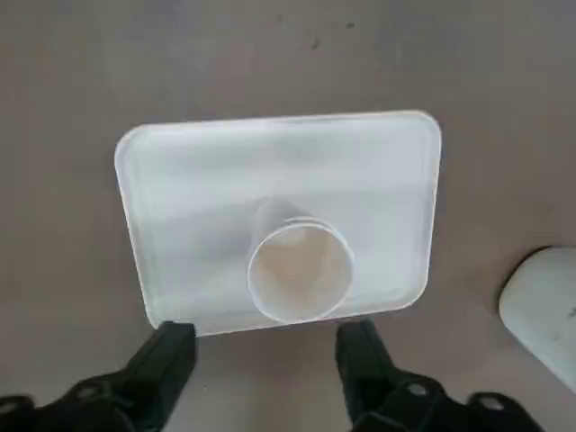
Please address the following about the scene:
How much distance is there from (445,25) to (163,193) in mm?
301

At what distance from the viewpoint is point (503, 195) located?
1.255 feet

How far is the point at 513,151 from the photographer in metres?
0.367

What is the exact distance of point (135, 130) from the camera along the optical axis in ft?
0.983

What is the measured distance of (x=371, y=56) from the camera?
314 mm

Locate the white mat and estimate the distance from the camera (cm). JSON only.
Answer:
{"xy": [207, 180], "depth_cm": 32.4}

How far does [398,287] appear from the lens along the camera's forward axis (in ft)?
1.297

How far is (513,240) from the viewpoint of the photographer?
1.327 ft

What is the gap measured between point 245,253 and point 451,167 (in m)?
0.232

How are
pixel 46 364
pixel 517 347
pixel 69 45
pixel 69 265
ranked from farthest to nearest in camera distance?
pixel 517 347 > pixel 46 364 > pixel 69 265 > pixel 69 45

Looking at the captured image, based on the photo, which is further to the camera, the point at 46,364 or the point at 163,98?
the point at 46,364

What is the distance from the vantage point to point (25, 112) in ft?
0.936

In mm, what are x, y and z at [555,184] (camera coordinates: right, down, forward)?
(299, -40, 389)

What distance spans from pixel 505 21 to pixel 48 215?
459 mm

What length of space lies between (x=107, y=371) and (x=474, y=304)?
43.3 cm

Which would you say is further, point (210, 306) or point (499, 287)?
point (499, 287)

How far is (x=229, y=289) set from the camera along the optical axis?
0.364 meters

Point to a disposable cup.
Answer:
(299, 273)

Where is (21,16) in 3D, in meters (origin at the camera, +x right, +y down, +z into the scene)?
(-0.206, -0.155, 0.265)
